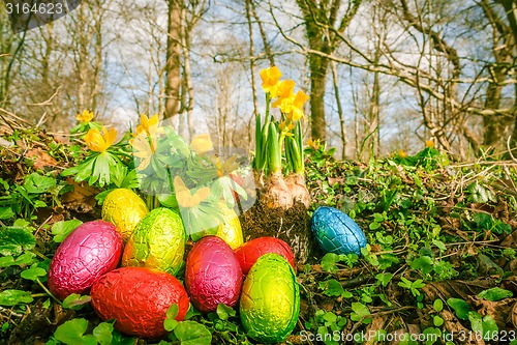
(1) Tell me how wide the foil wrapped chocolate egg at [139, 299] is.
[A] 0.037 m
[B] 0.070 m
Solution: A
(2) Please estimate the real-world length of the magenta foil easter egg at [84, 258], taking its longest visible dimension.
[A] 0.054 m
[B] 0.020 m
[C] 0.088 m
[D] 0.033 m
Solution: A
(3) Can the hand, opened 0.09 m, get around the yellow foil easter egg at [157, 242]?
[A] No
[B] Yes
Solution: B
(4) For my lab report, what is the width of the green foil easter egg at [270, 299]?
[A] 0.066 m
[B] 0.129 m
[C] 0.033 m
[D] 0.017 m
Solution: C
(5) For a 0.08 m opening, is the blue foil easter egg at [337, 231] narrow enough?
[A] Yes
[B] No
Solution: A
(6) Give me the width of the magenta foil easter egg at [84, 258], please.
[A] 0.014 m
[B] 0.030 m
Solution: B
